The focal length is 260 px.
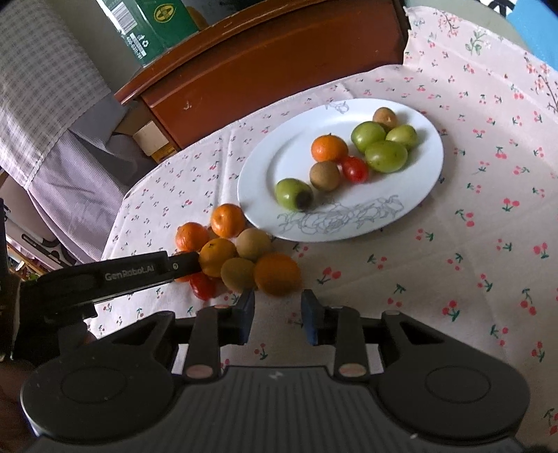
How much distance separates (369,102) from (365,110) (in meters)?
0.013

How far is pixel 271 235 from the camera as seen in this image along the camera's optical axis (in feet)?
0.671

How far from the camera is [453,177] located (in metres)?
0.174

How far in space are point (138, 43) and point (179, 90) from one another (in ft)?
0.358

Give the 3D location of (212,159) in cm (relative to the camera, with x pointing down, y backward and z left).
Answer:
(-10.9, -35.8, 9.1)

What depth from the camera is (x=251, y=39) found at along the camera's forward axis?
291 mm

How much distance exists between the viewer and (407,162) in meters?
0.194

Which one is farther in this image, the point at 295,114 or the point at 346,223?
the point at 295,114

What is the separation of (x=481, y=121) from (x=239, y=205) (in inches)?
10.66

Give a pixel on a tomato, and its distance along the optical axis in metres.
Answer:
(202, 285), 0.203 metres

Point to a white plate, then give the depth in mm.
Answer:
[264, 171], 267 mm

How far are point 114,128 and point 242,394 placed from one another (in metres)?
0.677

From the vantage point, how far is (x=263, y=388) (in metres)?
0.051

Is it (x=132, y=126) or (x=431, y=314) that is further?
(x=132, y=126)

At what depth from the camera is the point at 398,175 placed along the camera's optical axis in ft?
0.628

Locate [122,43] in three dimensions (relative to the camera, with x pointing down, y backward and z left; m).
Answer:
(-0.573, -0.514, 0.460)

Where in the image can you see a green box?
(153, 24)

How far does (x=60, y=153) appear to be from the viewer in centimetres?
42.7

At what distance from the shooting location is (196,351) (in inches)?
2.55

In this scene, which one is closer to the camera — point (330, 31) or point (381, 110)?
point (381, 110)
